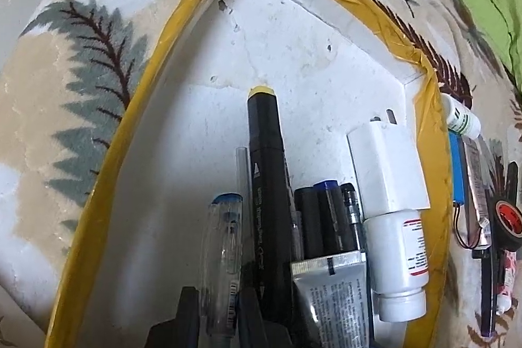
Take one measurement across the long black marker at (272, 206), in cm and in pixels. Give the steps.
Real size ≈ 1.8 cm
Endpoints: (253, 208), (291, 206)
Apparent size = √((291 - 253)² + (208 - 206)²) = 38 px
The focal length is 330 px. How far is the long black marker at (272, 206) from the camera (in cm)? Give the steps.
Distance = focal length × real size / apparent size = 330 × 1.8 / 38 = 15.6 cm
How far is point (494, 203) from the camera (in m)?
0.24
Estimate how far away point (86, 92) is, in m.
0.15
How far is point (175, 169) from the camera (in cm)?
14.4
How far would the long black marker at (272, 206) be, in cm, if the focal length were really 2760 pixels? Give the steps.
Distance = focal length × real size / apparent size = 2760 × 1.8 / 38 = 130.7 cm
